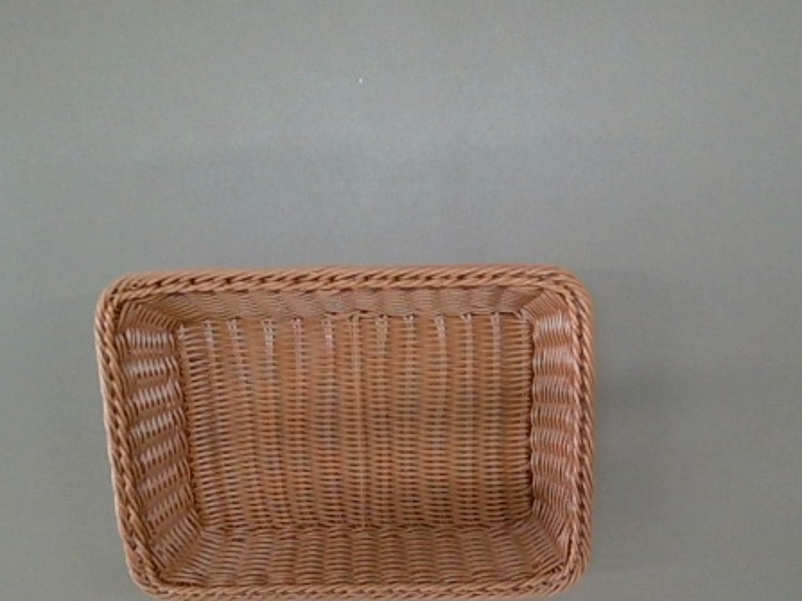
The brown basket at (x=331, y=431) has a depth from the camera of 0.55 m.
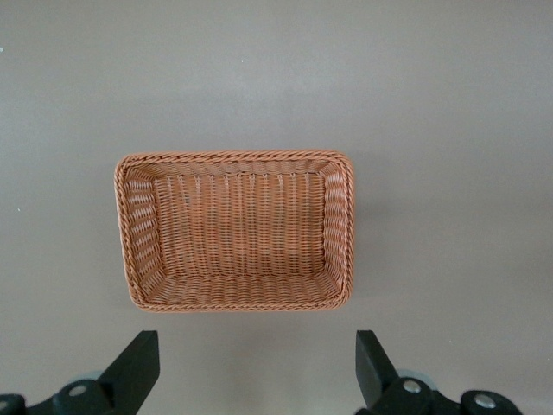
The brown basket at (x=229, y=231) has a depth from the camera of 0.55 m.
